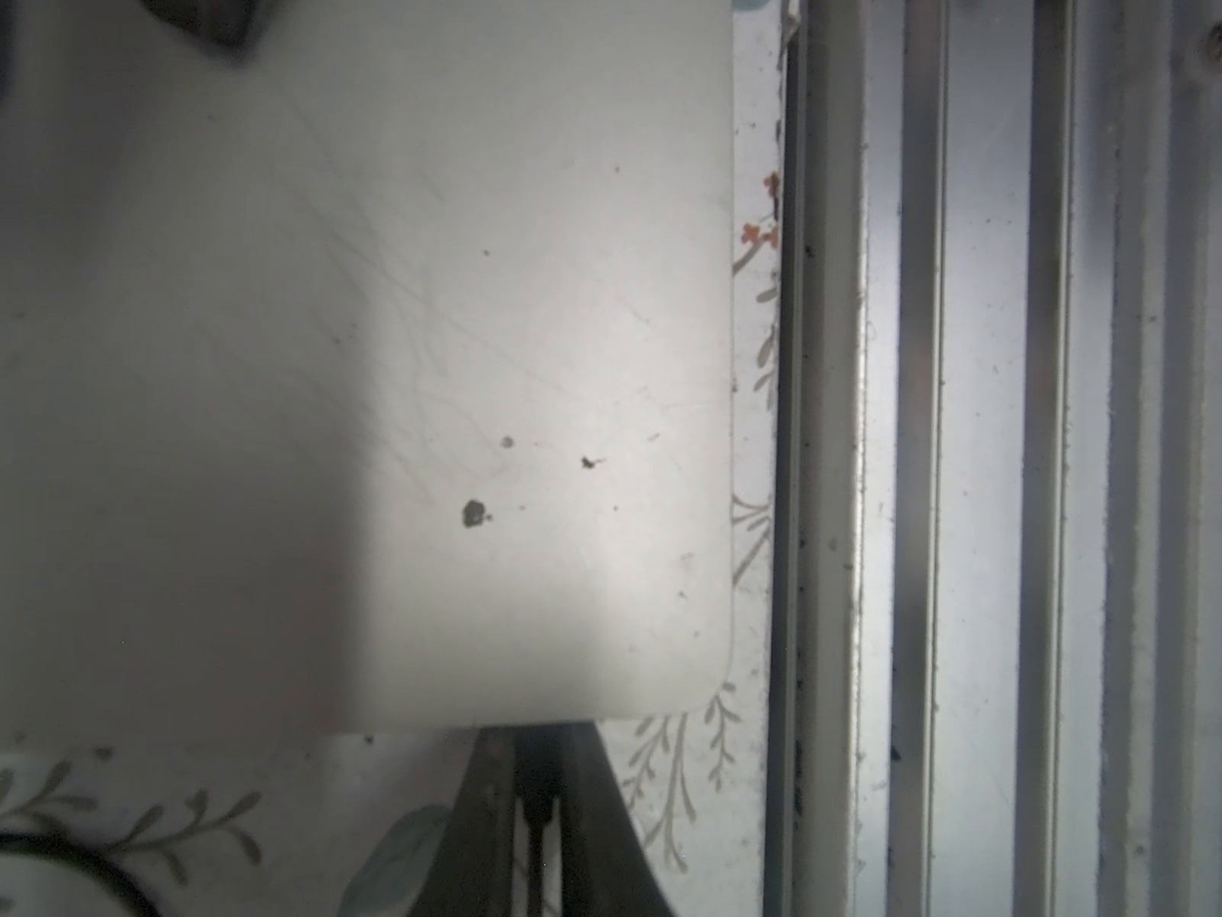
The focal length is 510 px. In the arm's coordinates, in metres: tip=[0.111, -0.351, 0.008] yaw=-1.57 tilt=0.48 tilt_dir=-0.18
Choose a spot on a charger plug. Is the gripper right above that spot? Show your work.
Charger plug: pixel (536, 782)
Going straight down, the gripper lands at: (553, 744)
Error right in the image ≈ -0.004 m
Error up in the image ≈ -0.002 m
Image right, in the arm's axes = (cos(yaw), sin(yaw)) = (cos(-1.57), sin(-1.57)) = (0.001, -1.000)
Image up, in the arm's axes = (-sin(yaw), cos(yaw)) = (1.000, 0.001)
Move = error right · image right + error up · image up = -0.004 · (0.001, -1.000) + (-0.002) · (1.000, 0.001) = (-0.002, 0.004) m
Goal = tip + move = (0.111, -0.351) + (-0.002, 0.004) = (0.109, -0.347) m
Length of the move = √((-0.002)² + 0.004²) = 0.004 m
Lined up (within 0.02 m)? 0.004 < 0.02, so yes
